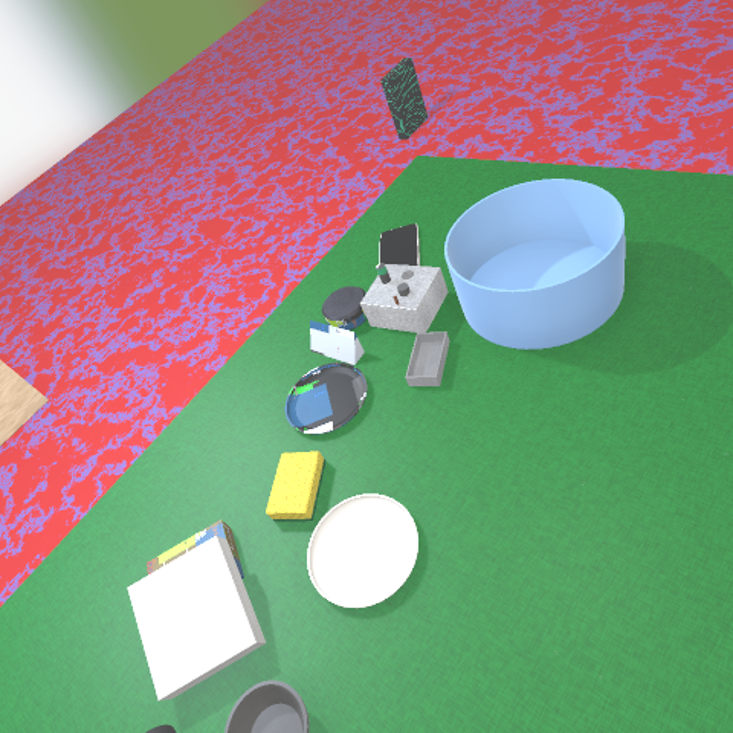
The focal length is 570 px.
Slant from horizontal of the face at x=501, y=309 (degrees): 89 deg
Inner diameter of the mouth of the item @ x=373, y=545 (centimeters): 14 centimetres
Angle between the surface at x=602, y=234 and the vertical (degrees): 2 deg
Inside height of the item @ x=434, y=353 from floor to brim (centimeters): 2 centimetres
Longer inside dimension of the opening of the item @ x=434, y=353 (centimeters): 9 centimetres
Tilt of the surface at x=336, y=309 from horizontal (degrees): 1 deg
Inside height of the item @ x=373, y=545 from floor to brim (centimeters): 1 centimetre
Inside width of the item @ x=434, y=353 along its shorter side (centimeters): 4 centimetres
